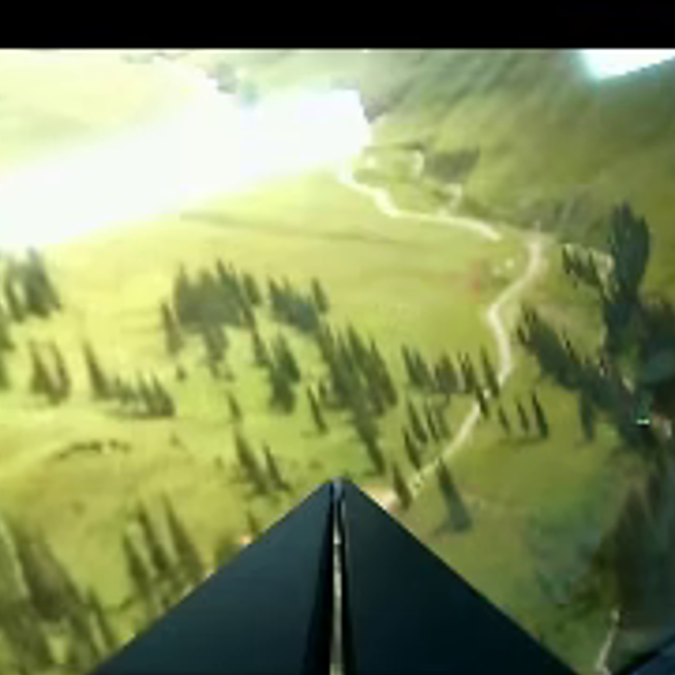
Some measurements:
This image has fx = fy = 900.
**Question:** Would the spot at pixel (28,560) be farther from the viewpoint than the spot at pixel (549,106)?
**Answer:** No.

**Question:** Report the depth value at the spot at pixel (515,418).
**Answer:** 505 mm.

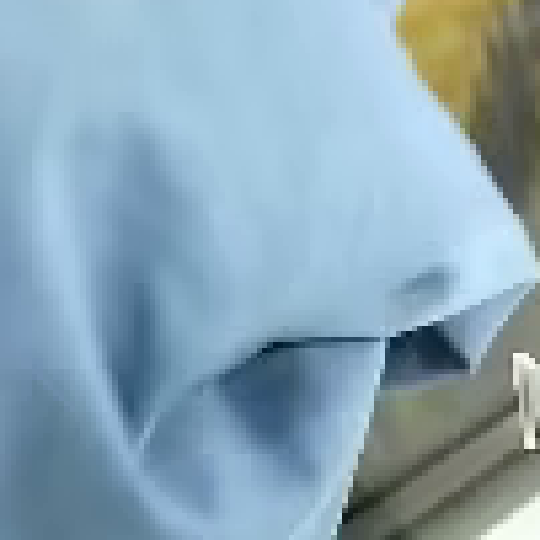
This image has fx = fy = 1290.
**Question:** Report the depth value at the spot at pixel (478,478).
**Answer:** 470 mm.

